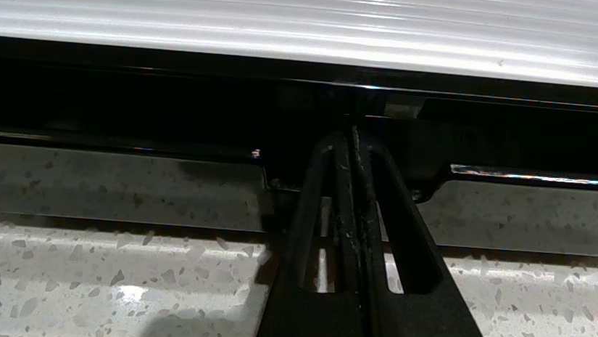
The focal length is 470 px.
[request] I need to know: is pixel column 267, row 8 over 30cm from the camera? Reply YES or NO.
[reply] NO
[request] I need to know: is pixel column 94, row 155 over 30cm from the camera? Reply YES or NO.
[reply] NO
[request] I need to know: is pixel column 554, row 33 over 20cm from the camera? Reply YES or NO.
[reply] NO
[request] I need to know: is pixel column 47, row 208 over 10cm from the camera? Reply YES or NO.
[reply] YES
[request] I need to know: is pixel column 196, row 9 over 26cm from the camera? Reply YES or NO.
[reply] NO
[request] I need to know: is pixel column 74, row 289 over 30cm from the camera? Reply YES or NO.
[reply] NO
